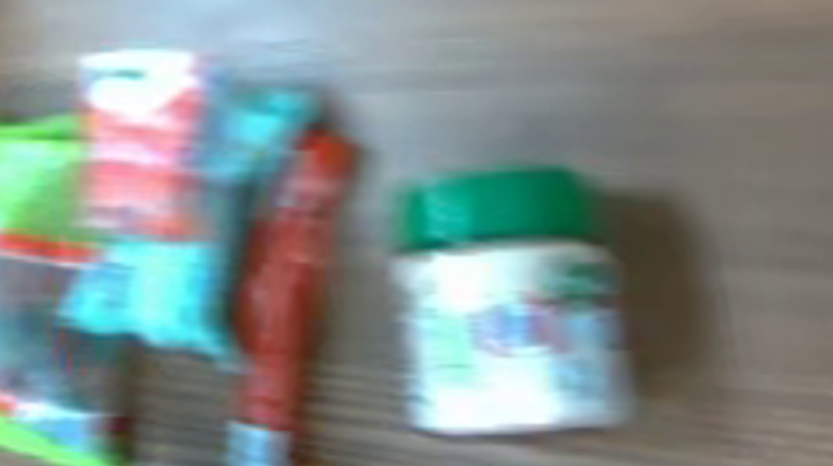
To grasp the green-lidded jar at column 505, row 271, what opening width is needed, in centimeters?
6.7 centimeters wide.

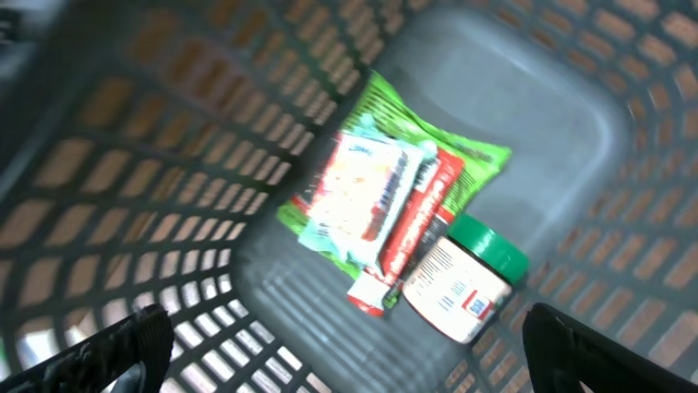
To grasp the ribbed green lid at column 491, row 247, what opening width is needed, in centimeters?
2.2 centimeters wide.

